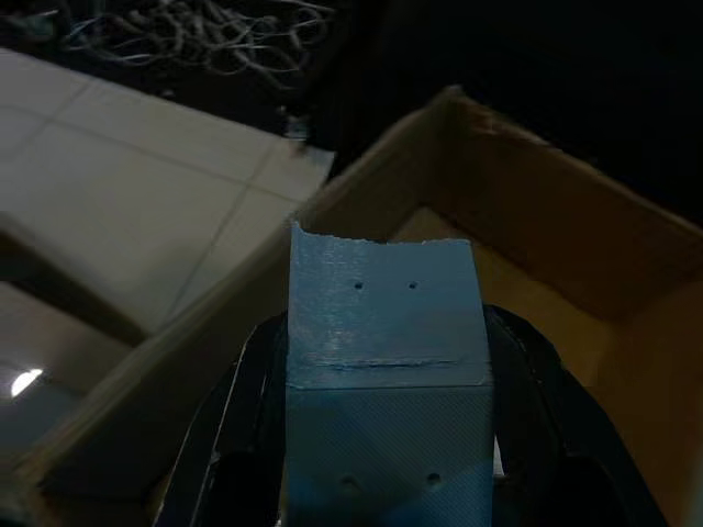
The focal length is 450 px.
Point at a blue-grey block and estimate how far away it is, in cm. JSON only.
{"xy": [389, 384], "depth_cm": 8.4}
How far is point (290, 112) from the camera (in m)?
1.123
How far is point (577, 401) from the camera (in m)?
0.073
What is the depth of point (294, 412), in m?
0.082
